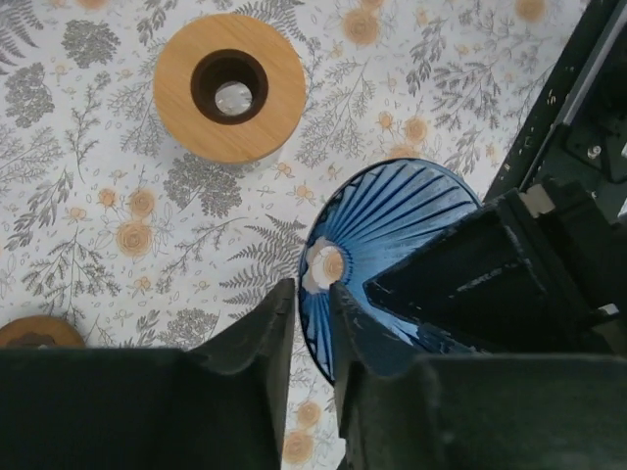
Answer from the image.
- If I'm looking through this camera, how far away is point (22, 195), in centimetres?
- Roughly 42.3 centimetres
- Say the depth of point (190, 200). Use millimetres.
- Roughly 438 millimetres
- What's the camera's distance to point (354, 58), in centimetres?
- Roughly 45.8 centimetres
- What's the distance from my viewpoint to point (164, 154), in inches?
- Roughly 17.2 inches
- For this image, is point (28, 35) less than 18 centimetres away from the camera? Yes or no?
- No
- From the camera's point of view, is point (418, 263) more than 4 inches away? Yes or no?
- Yes
